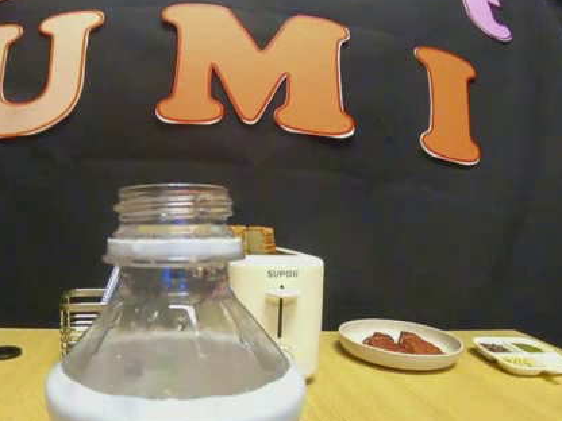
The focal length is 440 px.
Answer this for the image: pixel column 120, row 53 closer to the camera than pixel column 74, row 379?
Options: No | Yes
No
how far apart pixel column 216, row 64 and pixel column 499, row 354
Options: 1404 millimeters | 710 millimeters
710 millimeters
In terms of distance from the camera, does pixel column 399, row 359 exceed pixel column 416, row 161?
Options: No | Yes
No
Give an estimate of the distance between pixel column 0, row 172 and pixel column 74, row 379.
Options: 461 millimeters | 744 millimeters
744 millimeters
